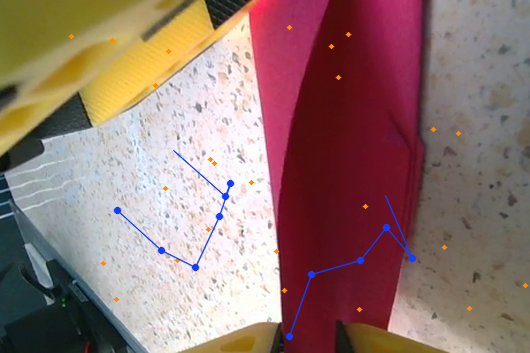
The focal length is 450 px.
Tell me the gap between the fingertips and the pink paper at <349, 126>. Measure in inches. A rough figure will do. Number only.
2
